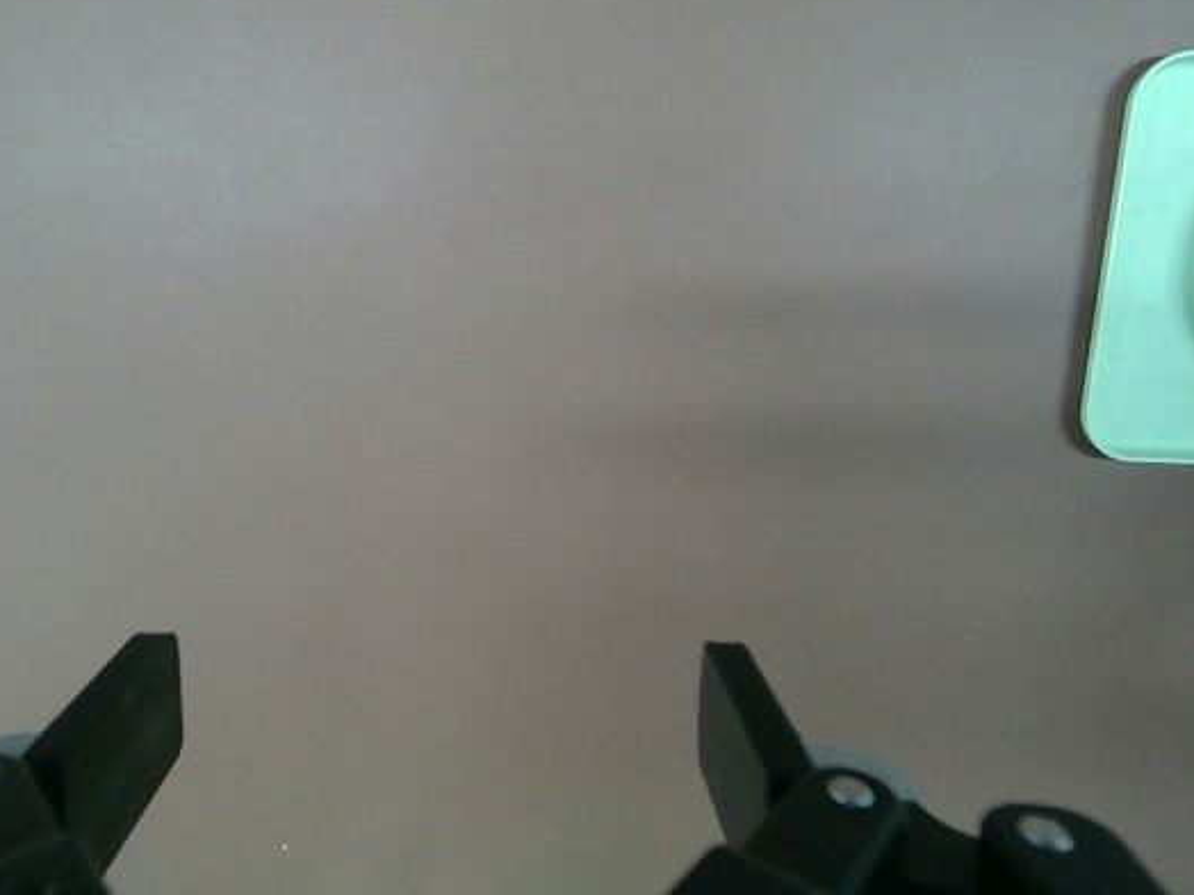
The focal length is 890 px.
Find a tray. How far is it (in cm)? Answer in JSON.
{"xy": [1156, 260], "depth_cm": 57.2}
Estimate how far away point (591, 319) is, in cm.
59.4
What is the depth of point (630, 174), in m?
0.578
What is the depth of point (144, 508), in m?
0.622
